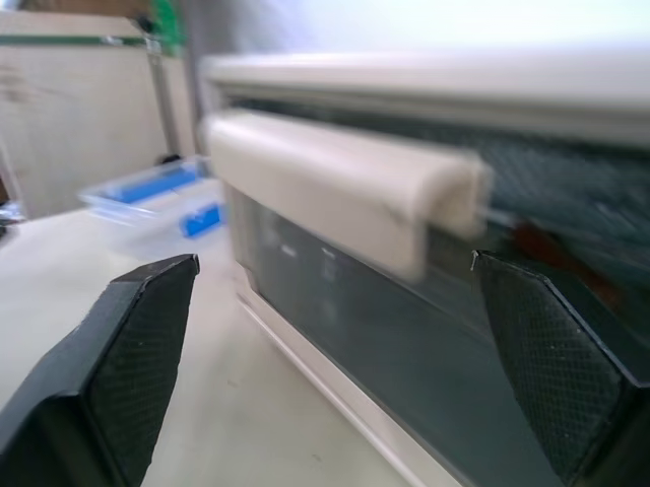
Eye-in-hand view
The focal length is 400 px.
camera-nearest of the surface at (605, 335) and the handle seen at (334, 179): the surface at (605, 335)
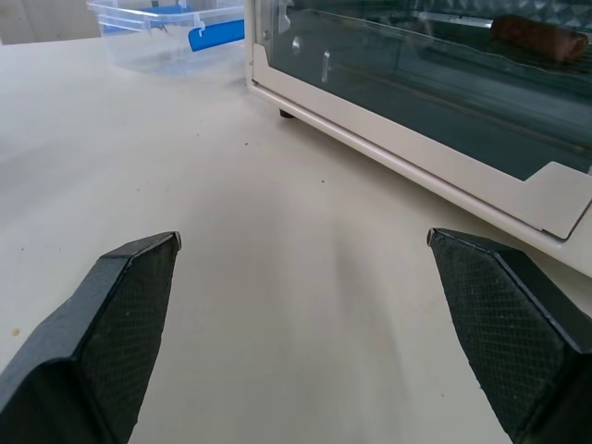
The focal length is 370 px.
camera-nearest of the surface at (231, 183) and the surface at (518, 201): the surface at (518, 201)
